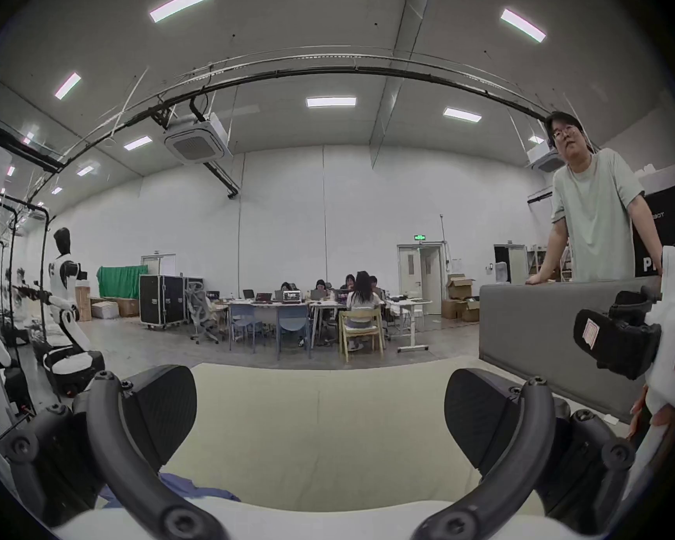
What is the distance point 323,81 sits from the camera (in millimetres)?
3818

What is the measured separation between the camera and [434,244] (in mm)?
6351

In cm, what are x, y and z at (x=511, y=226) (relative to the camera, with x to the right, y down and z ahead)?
(661.0, -157.5, 662.9)

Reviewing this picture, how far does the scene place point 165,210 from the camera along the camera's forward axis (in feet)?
19.657

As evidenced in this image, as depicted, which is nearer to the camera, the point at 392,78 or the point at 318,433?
the point at 318,433

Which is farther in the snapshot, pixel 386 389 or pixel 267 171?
pixel 267 171

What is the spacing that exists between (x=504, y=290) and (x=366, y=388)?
0.989 meters

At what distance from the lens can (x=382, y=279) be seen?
243.38 inches

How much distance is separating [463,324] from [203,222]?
7.874 metres

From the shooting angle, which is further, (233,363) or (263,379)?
(233,363)

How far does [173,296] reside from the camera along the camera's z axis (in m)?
4.375

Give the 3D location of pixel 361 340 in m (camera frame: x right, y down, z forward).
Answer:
(0.418, 1.197, 3.665)

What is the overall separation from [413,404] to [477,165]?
8.854 metres

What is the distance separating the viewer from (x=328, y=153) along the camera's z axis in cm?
642.4

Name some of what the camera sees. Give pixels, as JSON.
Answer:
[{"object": "blue shirt", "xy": [186, 489]}]

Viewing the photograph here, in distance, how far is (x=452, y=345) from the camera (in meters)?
3.236

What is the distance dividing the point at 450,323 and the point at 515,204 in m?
5.924

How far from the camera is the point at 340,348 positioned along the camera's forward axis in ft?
11.600
